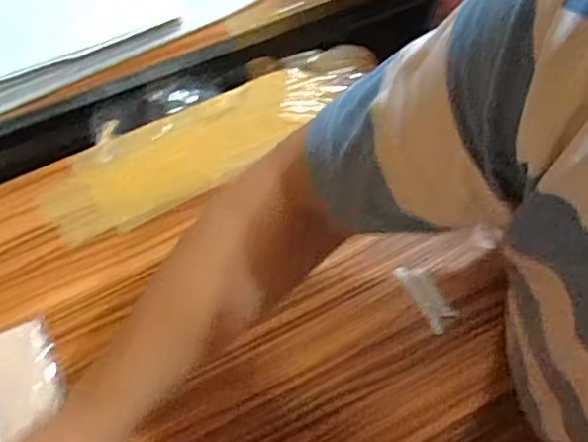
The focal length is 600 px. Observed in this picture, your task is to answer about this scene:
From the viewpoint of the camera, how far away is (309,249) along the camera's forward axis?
0.41 meters

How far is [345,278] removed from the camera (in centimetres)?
60.5

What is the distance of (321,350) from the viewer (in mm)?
585

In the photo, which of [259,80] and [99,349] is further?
[259,80]

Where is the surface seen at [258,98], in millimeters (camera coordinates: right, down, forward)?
(-40, -140, 686)

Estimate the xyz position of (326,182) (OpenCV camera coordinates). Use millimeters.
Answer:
(21, -25, 387)

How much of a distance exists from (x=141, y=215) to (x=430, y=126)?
15.94 inches

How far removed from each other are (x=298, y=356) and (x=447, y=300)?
160mm

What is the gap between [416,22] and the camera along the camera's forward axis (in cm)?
79.3

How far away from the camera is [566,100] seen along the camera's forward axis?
0.690 ft

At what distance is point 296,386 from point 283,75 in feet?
1.14

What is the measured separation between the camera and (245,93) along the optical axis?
0.69 metres

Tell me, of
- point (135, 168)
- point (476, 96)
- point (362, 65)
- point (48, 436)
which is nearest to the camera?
point (476, 96)

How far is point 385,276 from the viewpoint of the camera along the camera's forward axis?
606 millimetres

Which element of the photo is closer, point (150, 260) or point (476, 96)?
point (476, 96)

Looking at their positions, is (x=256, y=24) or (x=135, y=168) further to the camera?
(x=256, y=24)

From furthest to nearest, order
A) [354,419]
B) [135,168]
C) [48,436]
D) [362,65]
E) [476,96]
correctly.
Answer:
[362,65]
[135,168]
[354,419]
[48,436]
[476,96]

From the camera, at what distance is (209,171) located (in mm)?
655

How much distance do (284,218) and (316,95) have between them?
327 mm

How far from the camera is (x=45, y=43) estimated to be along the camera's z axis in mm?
761

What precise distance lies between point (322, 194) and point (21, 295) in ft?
1.21

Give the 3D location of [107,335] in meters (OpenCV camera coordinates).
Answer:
(-0.181, 0.111, 0.580)

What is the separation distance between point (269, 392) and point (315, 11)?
47.0 centimetres
